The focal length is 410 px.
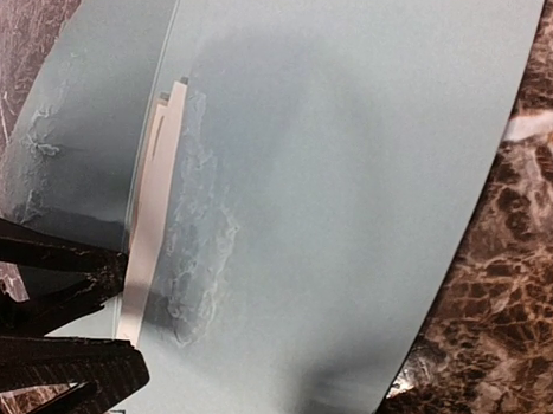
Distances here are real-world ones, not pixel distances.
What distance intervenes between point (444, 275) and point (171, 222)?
0.084m

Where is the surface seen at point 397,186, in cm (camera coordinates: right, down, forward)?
(2.5, -0.4, 8.3)

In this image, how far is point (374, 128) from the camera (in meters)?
0.085

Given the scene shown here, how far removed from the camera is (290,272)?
0.100m

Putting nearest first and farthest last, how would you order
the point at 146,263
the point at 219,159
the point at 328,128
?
the point at 328,128, the point at 219,159, the point at 146,263

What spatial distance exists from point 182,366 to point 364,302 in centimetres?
7.3

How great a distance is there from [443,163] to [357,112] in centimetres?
2.3

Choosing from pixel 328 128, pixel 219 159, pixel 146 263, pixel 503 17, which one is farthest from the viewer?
pixel 146 263

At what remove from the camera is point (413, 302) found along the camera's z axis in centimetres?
8.1

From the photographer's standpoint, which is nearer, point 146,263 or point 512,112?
point 512,112

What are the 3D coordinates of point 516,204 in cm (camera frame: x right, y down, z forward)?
(4.6, -0.1, 6.9)

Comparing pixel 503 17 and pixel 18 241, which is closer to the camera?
pixel 503 17

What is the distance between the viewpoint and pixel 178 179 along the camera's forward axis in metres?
0.123

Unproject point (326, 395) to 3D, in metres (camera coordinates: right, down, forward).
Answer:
(0.012, 0.048, 0.096)

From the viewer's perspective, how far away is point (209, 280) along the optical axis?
117mm

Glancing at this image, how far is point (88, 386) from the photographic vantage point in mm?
102

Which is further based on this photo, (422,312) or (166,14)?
(166,14)

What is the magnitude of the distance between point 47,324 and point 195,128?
10.0 centimetres

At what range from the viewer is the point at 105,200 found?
0.473ft

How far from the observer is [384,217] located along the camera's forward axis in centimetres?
8.5

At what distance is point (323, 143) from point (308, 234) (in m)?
0.022

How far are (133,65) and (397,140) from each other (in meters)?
0.099

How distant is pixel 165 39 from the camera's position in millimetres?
126
